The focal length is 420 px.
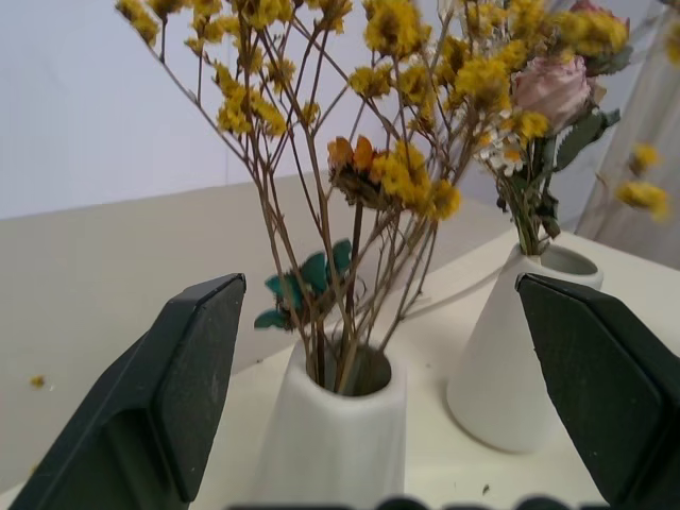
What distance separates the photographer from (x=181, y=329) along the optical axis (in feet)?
0.231

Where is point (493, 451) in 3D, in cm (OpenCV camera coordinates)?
(11.1, 14.0, 30.0)

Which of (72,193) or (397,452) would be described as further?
(72,193)

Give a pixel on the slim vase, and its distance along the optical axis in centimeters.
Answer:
(335, 435), 14.8 centimeters

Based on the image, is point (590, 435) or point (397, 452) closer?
point (590, 435)

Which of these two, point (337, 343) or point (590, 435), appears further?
point (337, 343)

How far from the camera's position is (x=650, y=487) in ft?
0.209

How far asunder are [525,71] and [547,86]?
14 millimetres

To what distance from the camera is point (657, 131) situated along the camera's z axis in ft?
3.771

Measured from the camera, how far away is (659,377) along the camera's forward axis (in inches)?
2.44

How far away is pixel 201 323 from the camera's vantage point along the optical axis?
0.074m

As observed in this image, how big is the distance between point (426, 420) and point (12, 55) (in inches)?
21.94

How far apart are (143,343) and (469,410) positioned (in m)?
0.287

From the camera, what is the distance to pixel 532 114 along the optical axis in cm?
21.0

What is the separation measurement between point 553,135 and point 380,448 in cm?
18.1

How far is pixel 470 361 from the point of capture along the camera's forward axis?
31.5 centimetres

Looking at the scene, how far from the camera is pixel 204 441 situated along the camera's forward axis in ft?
0.248

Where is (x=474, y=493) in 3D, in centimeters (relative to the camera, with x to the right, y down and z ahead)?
(8.6, 15.3, 26.7)
